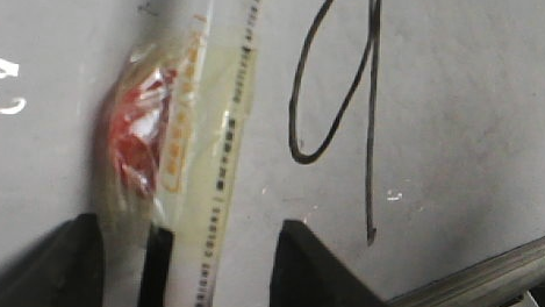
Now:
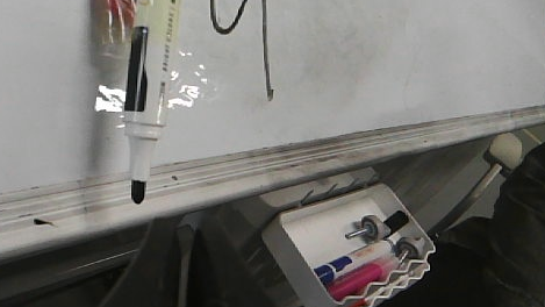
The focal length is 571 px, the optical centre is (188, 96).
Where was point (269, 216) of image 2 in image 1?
hidden
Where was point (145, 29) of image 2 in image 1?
[170, 236]
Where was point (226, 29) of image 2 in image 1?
[311, 156]
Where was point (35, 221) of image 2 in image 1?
out of view
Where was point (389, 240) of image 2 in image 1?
out of view
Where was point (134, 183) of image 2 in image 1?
out of view
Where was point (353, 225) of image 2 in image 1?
hidden
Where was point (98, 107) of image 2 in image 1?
out of view
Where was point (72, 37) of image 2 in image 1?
[56, 221]
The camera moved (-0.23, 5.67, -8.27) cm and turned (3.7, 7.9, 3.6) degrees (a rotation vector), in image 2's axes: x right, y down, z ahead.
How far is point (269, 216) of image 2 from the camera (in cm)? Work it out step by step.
In image 1: hidden, so can't triangulate
Depth by eye ~ 50.9 cm
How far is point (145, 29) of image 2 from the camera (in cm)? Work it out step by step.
In image 1: (170, 236)
Lens distortion: small
Corrected for the turn = (170, 236) rotated by (-3.7, -7.9, -3.6) degrees = (100, 281)
Shift in y = 281 - 29 = 252 px
Pixels from centre = 281 - 96 = 185 px
Depth = (focal length * move down - pixels from centre * move ahead) / shift = (571 * 5.67 - 185 * (-8.27)) / 252 = (3237.57 - (-1529.95)) / 252 = 4767.52 / 252 = 18.9 cm
